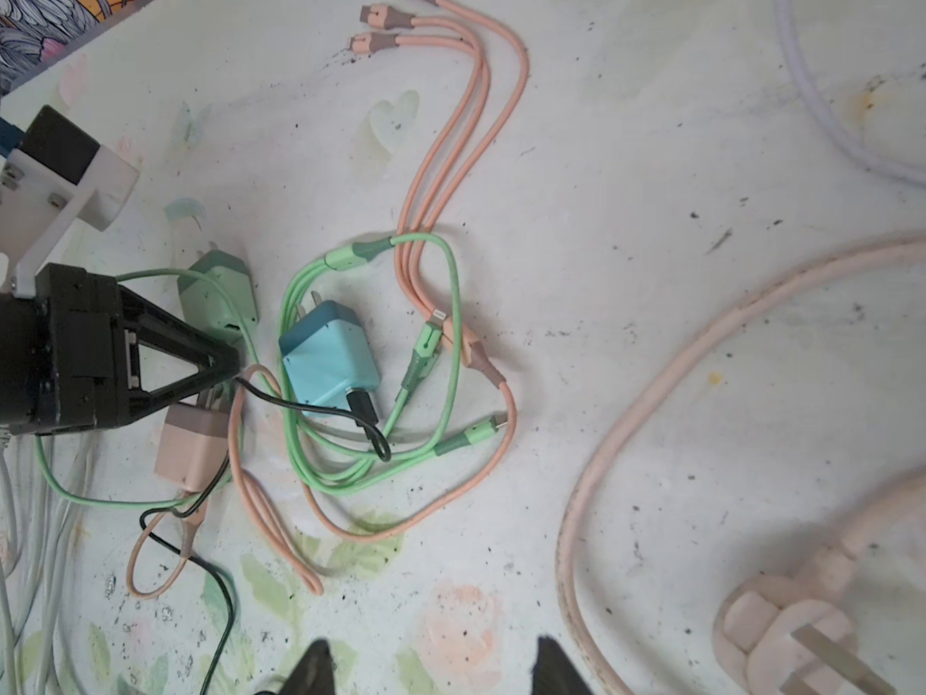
<question>Should a hand pushing the pink corded plug seen at column 787, row 649 toward the gripper rest on its left side, camera's view?</question>
<answer>no</answer>
<question>A helper must lay a rope straight from the camera to one object. Which requires the longest rope, the pink corded plug seen at column 787, row 649 or the blue plug seen at column 332, row 363?</question>
<answer>the blue plug</answer>
<question>If the image were cropped to keep only x < width / 2, would the pink corded plug seen at column 787, row 649 be cut out?</question>
<answer>yes</answer>
<question>Reading the picture upward from its lower edge, which comes last, the pink corded plug seen at column 787, row 649 or the blue plug seen at column 332, row 363?</question>
<answer>the blue plug</answer>
